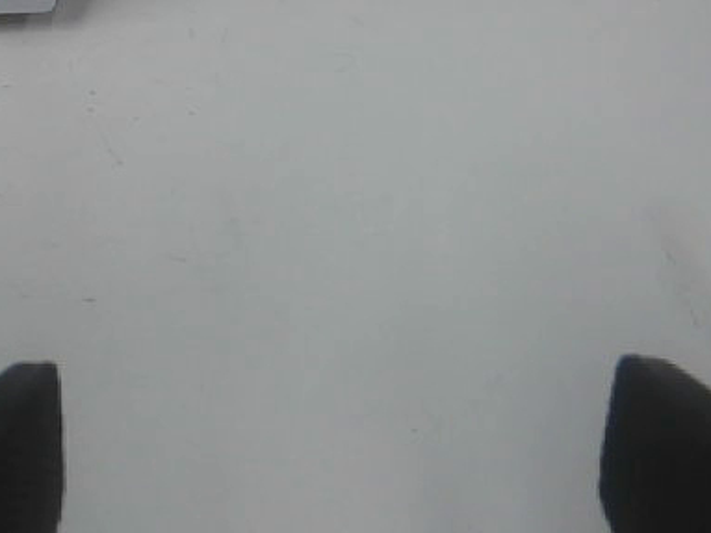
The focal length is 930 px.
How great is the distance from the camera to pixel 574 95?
1.624 feet

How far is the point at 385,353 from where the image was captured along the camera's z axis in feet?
1.324

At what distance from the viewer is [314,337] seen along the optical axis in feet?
1.337

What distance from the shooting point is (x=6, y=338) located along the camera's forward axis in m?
0.406

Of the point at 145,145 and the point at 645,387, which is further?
the point at 145,145

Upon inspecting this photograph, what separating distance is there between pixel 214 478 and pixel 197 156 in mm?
168

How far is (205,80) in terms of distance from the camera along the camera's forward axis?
0.495 metres

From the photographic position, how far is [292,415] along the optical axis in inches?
15.25

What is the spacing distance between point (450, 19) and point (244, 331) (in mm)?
233

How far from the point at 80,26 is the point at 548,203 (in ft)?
0.920

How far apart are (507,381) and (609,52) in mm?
219

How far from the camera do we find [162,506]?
0.367 meters

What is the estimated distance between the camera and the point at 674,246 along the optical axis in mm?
439

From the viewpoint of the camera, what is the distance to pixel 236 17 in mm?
525

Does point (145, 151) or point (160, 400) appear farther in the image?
point (145, 151)

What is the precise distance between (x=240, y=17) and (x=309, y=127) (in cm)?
9.6

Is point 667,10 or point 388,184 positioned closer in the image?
point 388,184

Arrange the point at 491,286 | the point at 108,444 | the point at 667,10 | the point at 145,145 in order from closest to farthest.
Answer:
1. the point at 108,444
2. the point at 491,286
3. the point at 145,145
4. the point at 667,10

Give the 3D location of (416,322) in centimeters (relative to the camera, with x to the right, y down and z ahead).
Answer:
(2.7, 2.4, 41.2)

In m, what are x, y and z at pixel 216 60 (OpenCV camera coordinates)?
(-0.077, -0.114, 0.505)

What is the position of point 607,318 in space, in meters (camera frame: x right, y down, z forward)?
(0.111, 0.022, 0.416)

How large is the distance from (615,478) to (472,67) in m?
0.408

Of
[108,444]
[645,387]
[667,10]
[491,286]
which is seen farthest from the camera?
[667,10]
